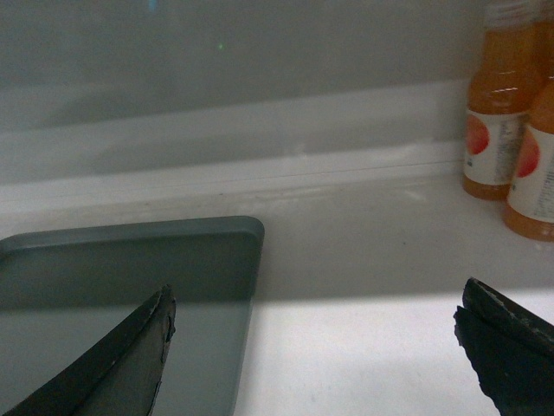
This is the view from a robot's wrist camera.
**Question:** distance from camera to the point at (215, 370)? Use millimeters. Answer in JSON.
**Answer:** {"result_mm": 256}

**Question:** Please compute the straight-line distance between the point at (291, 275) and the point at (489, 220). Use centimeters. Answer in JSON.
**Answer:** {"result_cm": 22.0}

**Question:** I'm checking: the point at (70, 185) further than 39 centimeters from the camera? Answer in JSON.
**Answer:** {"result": true}

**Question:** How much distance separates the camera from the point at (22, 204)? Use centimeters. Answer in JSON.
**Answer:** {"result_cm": 53.1}

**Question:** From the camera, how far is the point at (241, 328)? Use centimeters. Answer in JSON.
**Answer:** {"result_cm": 28.5}

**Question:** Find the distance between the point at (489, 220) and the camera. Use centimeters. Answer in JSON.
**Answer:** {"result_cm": 36.7}

